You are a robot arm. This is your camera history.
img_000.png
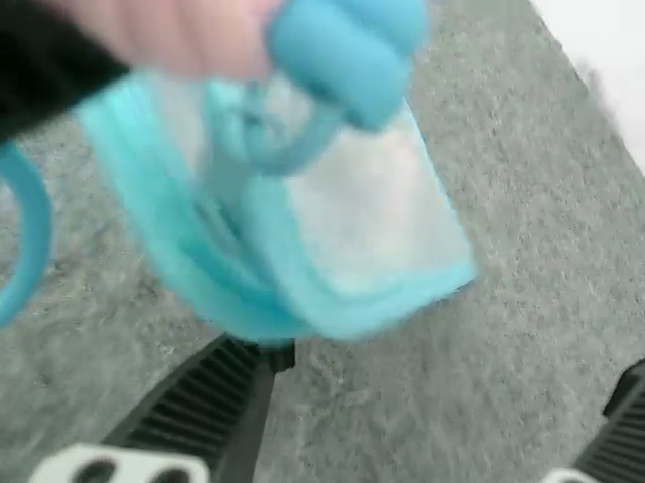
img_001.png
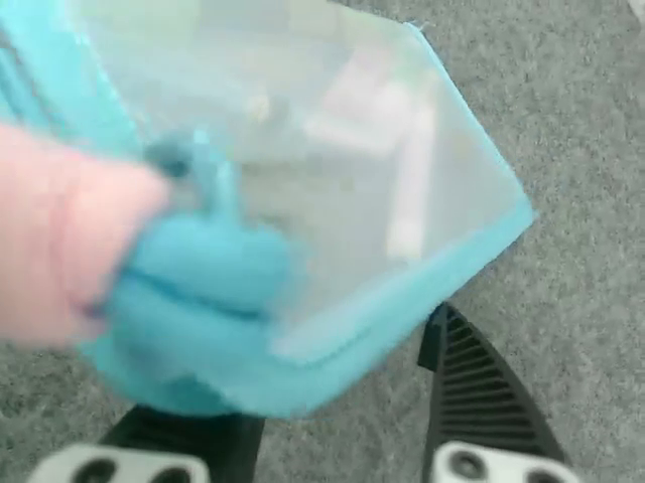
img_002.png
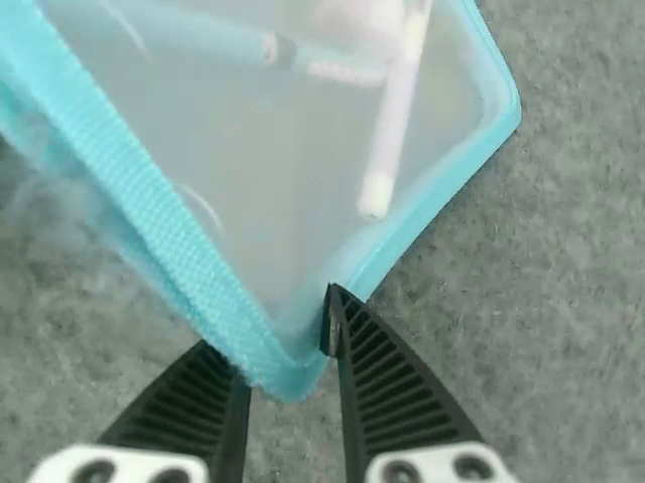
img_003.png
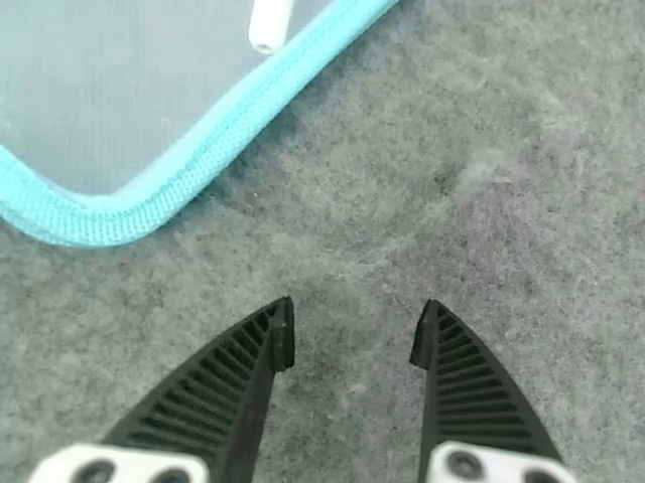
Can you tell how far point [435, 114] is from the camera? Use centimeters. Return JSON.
{"value_cm": 16}

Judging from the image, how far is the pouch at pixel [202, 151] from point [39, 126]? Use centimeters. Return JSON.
{"value_cm": 5}

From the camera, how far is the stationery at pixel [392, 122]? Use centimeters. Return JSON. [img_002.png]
{"value_cm": 18}

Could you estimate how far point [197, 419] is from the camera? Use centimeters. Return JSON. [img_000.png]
{"value_cm": 8}

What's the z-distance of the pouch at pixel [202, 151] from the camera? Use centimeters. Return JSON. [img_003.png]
{"value_cm": 13}

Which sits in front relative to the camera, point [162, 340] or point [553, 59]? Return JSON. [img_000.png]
{"value": "point [162, 340]"}

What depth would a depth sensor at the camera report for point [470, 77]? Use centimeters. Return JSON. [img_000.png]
{"value_cm": 32}

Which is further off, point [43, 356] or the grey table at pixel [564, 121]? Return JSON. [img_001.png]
{"value": "grey table at pixel [564, 121]"}

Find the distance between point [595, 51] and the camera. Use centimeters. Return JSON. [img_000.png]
{"value_cm": 35}

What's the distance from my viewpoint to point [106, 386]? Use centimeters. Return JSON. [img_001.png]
{"value_cm": 21}

